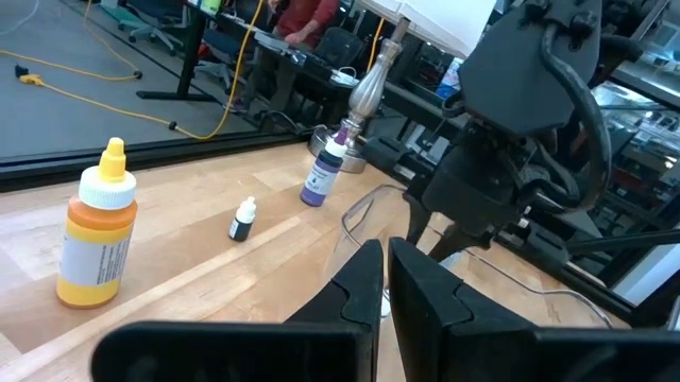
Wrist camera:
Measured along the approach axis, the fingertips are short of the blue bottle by 361 millimetres.
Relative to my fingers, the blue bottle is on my left.
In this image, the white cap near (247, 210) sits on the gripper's left.
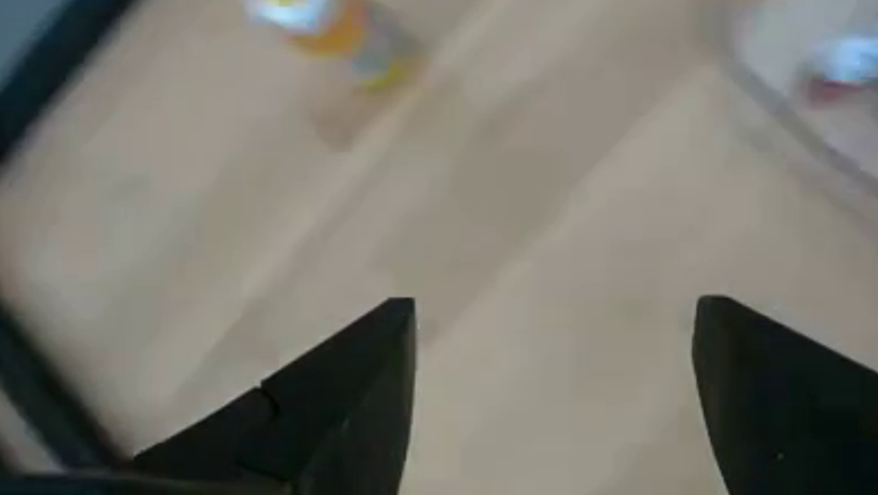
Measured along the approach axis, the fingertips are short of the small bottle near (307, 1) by 172 millimetres.
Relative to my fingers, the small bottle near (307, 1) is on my left.
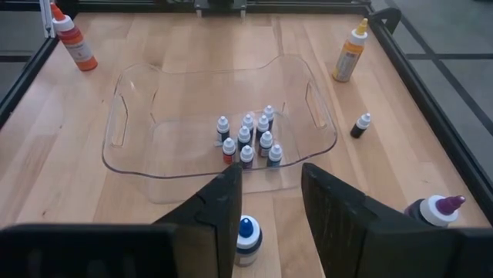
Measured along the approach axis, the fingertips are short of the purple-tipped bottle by 116 millimetres.
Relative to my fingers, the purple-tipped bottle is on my right.
